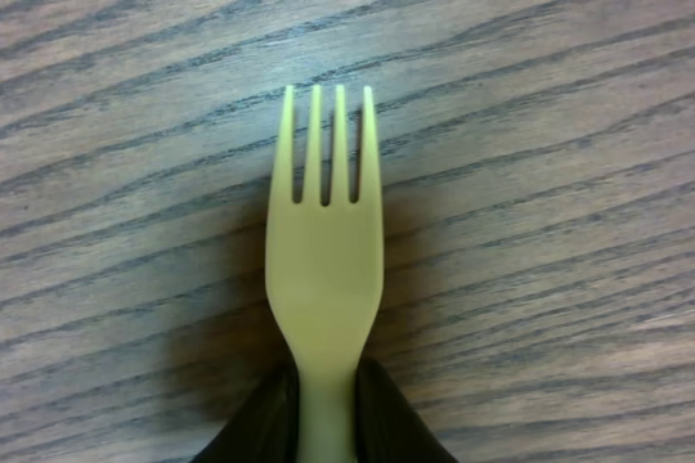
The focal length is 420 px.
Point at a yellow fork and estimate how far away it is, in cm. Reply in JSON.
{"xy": [326, 238], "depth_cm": 9.0}
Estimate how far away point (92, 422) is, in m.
0.098
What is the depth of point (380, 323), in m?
0.097
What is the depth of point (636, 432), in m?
0.100
